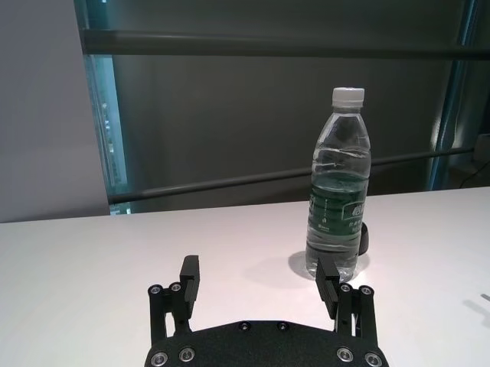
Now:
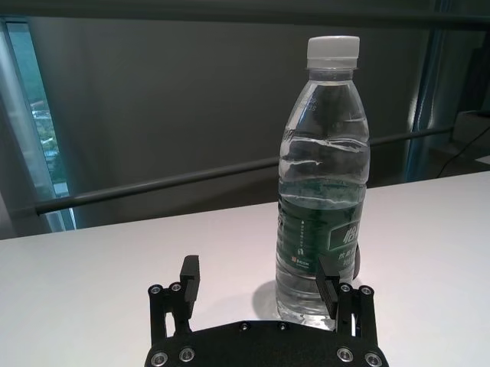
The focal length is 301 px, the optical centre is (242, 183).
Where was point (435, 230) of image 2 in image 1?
[434, 227]
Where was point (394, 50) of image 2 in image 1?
[418, 76]
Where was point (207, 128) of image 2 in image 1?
[245, 142]
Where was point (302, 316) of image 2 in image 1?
hidden
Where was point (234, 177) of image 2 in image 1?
[267, 185]
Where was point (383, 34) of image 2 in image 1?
[408, 62]
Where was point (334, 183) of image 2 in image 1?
[346, 176]
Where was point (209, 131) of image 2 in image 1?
[247, 144]
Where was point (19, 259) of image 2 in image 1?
[118, 229]
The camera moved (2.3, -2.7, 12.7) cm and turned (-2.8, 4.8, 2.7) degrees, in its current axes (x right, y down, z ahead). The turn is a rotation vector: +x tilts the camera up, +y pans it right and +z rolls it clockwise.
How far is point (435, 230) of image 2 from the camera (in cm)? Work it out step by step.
Same point in image 1: (434, 227)
Lens distortion: small
Corrected for the turn = (434, 227) rotated by (2.8, -4.8, -2.7) degrees = (401, 202)
Disparity in x = 401 - 435 = -34 px
Pixels from centre = 401 - 242 = 159 px
Depth = (focal length × move right - pixels from centre × move ahead) / disparity = (301 × 2.3 - 159 × 12.7) / (-34) = (692.3 - 2019.3) / (-34) = -1327 / (-34) = 39.0 cm
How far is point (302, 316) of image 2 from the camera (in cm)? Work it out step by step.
Same point in image 1: hidden, so can't triangulate
Depth by eye ≈ 24.3 cm
